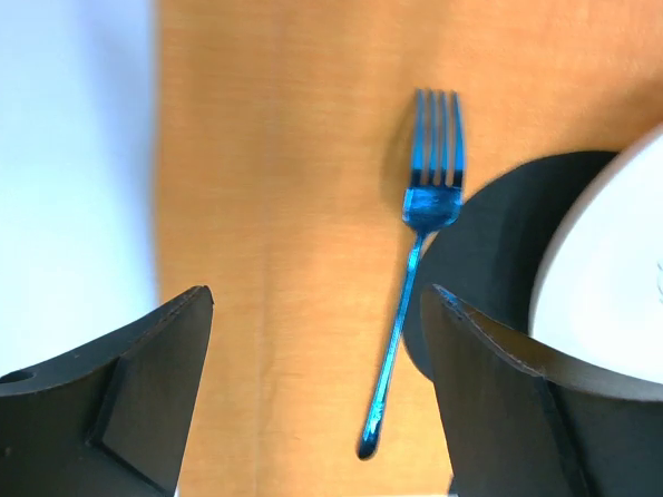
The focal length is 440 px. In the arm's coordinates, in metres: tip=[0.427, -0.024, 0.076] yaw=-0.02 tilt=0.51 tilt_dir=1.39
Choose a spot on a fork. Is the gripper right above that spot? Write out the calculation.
Fork: pixel (434, 193)
Where the gripper would land: (305, 239)
Offset right in the picture ≈ 0.056 m
Offset up in the picture ≈ 0.023 m
Picture right, in the arm's axes = (cos(yaw), sin(yaw)) = (cos(-0.02), sin(-0.02)) = (1.000, -0.020)
Picture up, in the arm's axes = (-sin(yaw), cos(yaw)) = (0.020, 1.000)
Move = offset right × picture right + offset up × picture up = 0.056 × (1.000, -0.020) + 0.023 × (0.020, 1.000) = (0.056, 0.022) m
Goal = tip + move = (0.427, -0.024) + (0.056, 0.022) = (0.483, -0.002) m
Distance to move = √(0.056² + 0.022²) = 0.060 m
Lined up (within 0.02 m)? 0.060 ≥ 0.02, so no
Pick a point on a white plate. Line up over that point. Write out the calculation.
White plate: pixel (597, 295)
Where the gripper would land: (305, 239)
Offset right in the picture ≈ 0.149 m
Offset up in the picture ≈ -0.035 m
Picture right, in the arm's axes = (cos(yaw), sin(yaw)) = (cos(-0.02), sin(-0.02)) = (1.000, -0.020)
Picture up, in the arm's axes = (-sin(yaw), cos(yaw)) = (0.020, 1.000)
Move = offset right × picture right + offset up × picture up = 0.149 × (1.000, -0.020) + (-0.035) × (0.020, 1.000) = (0.148, -0.038) m
Goal = tip + move = (0.427, -0.024) + (0.148, -0.038) = (0.575, -0.062) m
Distance to move = √(0.148² + (-0.038)²) = 0.153 m
Lined up to begin with (within 0.02 m)? 0.153 ≥ 0.02, so no
